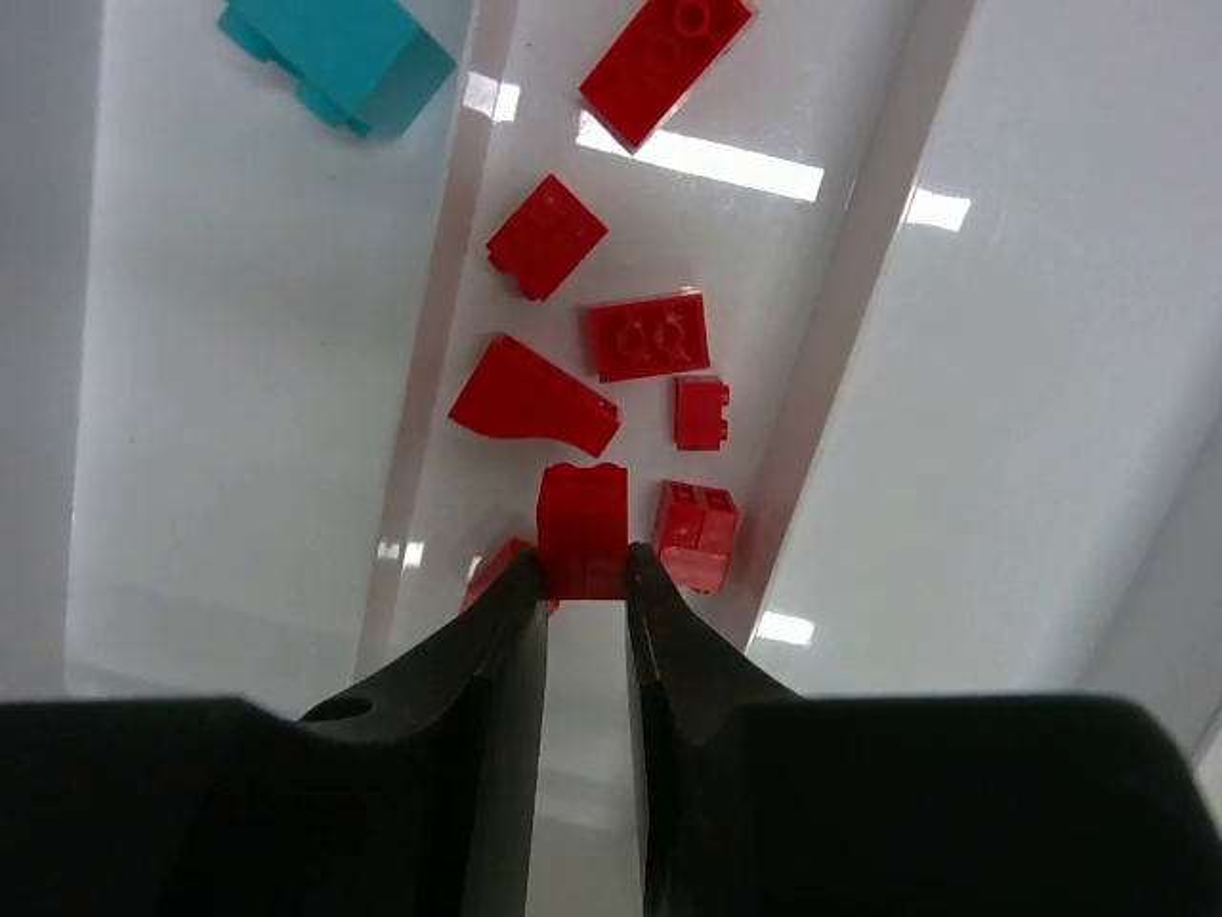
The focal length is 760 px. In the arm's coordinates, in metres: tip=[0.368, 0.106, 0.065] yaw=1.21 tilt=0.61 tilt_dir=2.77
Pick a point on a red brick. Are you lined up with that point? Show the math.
Red brick: at (583, 520)
Where the gripper would land if lowered vertically: (588, 561)
Offset right in the picture ≈ -0.001 m
Offset up in the picture ≈ 0.009 m
Picture right, in the arm's axes = (cos(yaw), sin(yaw)) = (cos(1.21), sin(1.21)) = (0.353, 0.936)
Picture up, in the arm's axes = (-sin(yaw), cos(yaw)) = (-0.936, 0.353)
Move = offset right · picture right + offset up · picture up = -0.001 · (0.353, 0.936) + 0.009 · (-0.936, 0.353) = (-0.009, 0.002) m
New position = tip + move = (0.368, 0.106) + (-0.009, 0.002) = (0.359, 0.108) m
Length of the move = √((-0.009)² + 0.002²) = 0.009 m
Lined up (within 0.02 m)? 0.009 < 0.02, so yes
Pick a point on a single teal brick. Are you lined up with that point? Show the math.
Single teal brick: at (338, 54)
Where the gripper would land if lowered vertically: (588, 561)
Offset right in the picture ≈ -0.040 m
Offset up in the picture ≈ 0.091 m
Picture right, in the arm's axes = (cos(yaw), sin(yaw)) = (cos(1.21), sin(1.21)) = (0.353, 0.936)
Picture up, in the arm's axes = (-sin(yaw), cos(yaw)) = (-0.936, 0.353)
Move = offset right · picture right + offset up · picture up = -0.040 · (0.353, 0.936) + 0.091 · (-0.936, 0.353) = (-0.099, -0.005) m
New position = tip + move = (0.368, 0.106) + (-0.099, -0.005) = (0.269, 0.101) m
Length of the move = √((-0.099)² + (-0.005)²) = 0.099 m
Lined up (within 0.02 m)? 0.099 ≥ 0.02, so no
